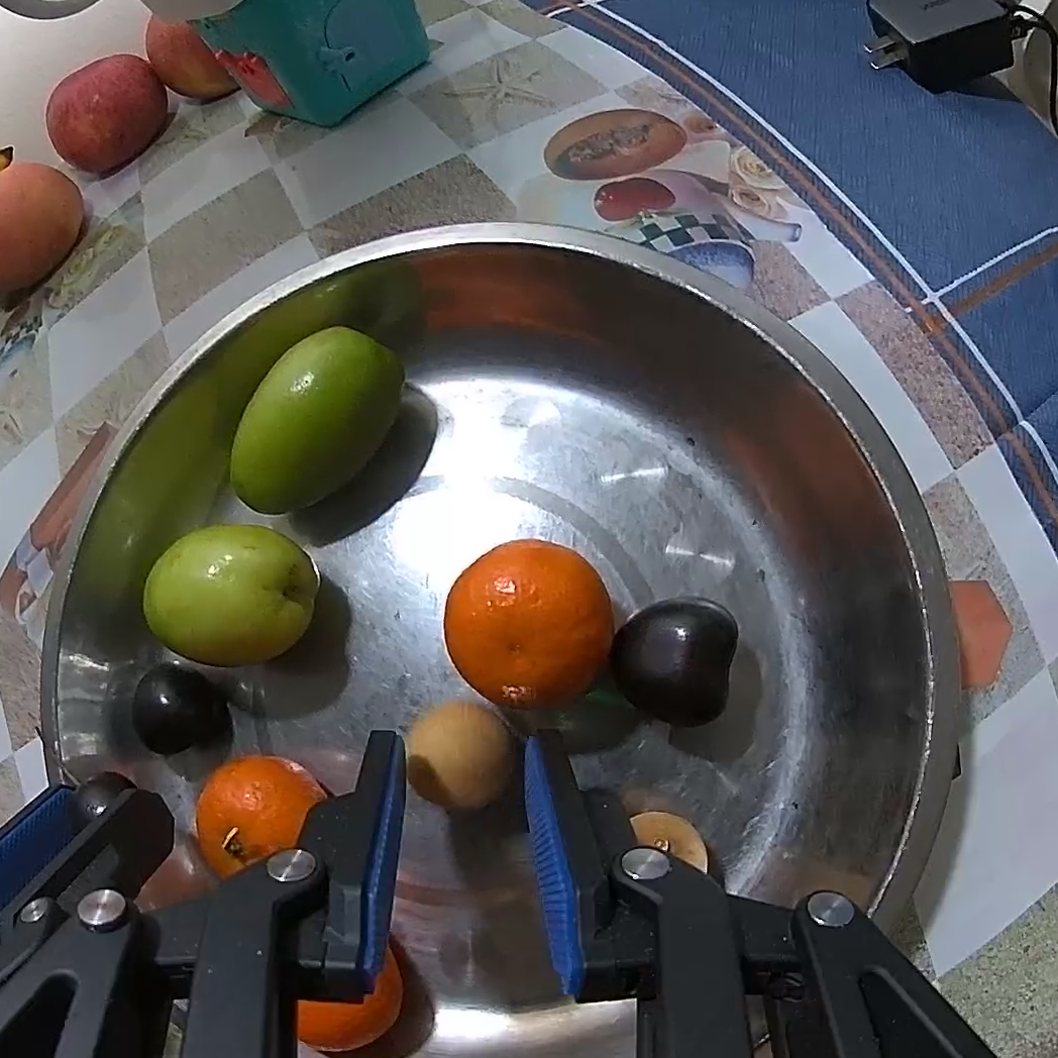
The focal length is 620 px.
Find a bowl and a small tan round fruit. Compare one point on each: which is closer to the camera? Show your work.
Bowl: pixel (598, 395), depth ≈ 15.8 cm
Small tan round fruit: pixel (457, 745), depth ≈ 12.8 cm
Depths: 12.8 < 15.8
Closer: small tan round fruit
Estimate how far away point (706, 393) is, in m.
0.139
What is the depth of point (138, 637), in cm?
17.4
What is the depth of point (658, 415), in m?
0.151
